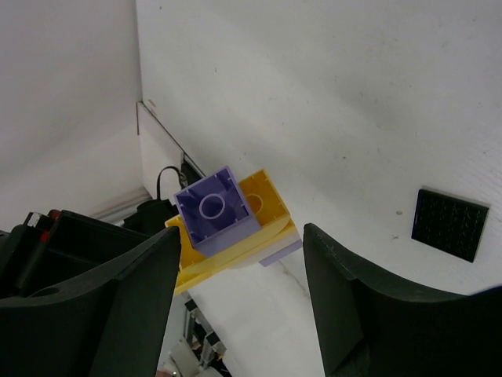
How far does the camera sit from the purple brick at (218, 217)? Approx. 14.8 centimeters
Would the gripper have to move left or right to meet the purple brick at (218, 217)? Left
